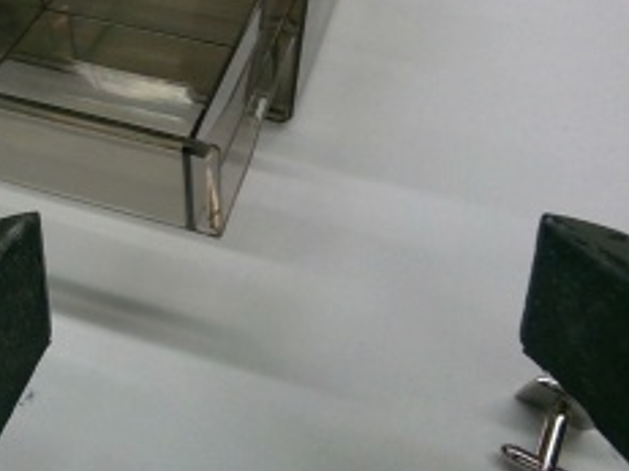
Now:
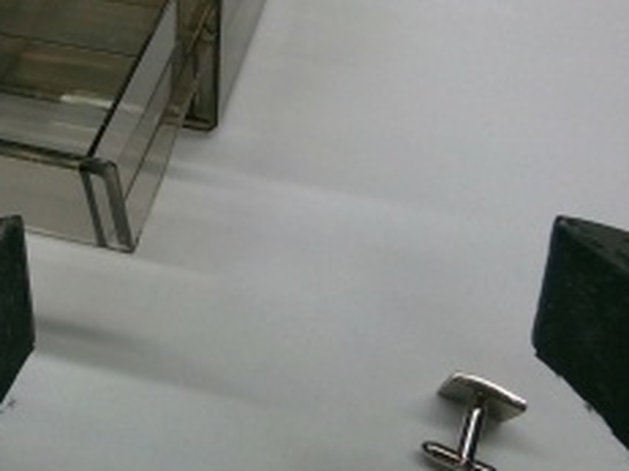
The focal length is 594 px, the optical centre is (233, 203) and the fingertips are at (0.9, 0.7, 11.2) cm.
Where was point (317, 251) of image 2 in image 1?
[392, 248]
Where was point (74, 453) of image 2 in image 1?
[153, 431]
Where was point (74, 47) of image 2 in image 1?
[163, 34]
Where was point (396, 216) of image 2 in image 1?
[471, 217]
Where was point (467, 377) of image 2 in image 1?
[552, 383]
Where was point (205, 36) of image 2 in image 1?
[288, 28]
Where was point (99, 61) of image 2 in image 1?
[182, 48]
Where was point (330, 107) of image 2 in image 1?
[404, 104]
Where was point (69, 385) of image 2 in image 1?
[148, 365]
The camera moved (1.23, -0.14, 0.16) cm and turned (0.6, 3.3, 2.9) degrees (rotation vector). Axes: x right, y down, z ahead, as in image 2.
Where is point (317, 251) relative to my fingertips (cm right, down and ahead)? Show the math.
Same point in image 1: (392, 248)
Lens distortion: small
Corrected for the turn = (392, 248) rotated by (-0.6, -3.3, -2.9) degrees = (358, 246)
Shift in x = 358 − 317 = 41 px
Pixels from centre = 358 − 233 = 125 px
Depth = (focal length × move right − pixels from centre × move ahead) ÷ shift = (594 × 1.23 − 125 × 0.16) ÷ 41 = (730.62 − 20) ÷ 41 = 710.62 ÷ 41 = 17.3 cm
Right of the camera = (x − centre x) × depth ÷ focal length = (317 − 233) × 17.3 ÷ 594 = 2.4 cm
Down from the camera = (y − centre y) × depth ÷ focal length = (251 − 203) × 17.3 ÷ 594 = 1.4 cm
From the fingertips = (right, down, depth) − fingertips = (2.4, 1.4, 17.3) − (0.9, 0.7, 11.2) = (1.5, 0.7, 6.1) cm
Between the fingers? no
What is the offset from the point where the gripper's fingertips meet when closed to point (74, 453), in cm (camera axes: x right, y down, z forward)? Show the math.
Same point in image 1: (153, 431)
Lens distortion: small
Corrected for the turn = (153, 431) rotated by (-0.6, -3.3, -2.9) degrees = (129, 445)
Shift in x = 129 − 74 = 55 px
Pixels from centre = 129 − 233 = -104 px
Depth = (focal length × move right − pixels from centre × move ahead) ÷ shift = (594 × 1.23 − (-104) × 0.16) ÷ 55 = (730.62 − (-16.64)) ÷ 55 = 747.26 ÷ 55 = 13.6 cm
Right of the camera = (x − centre x) × depth ÷ focal length = (74 − 233) × 13.6 ÷ 594 = -3.6 cm
Down from the camera = (y − centre y) × depth ÷ focal length = (453 − 203) × 13.6 ÷ 594 = 5.7 cm
From the fingertips = (right, down, depth) − fingertips = (-3.6, 5.7, 13.6) − (0.9, 0.7, 11.2) = (-4.5, 5.0, 2.4) cm
Between the fingers? no
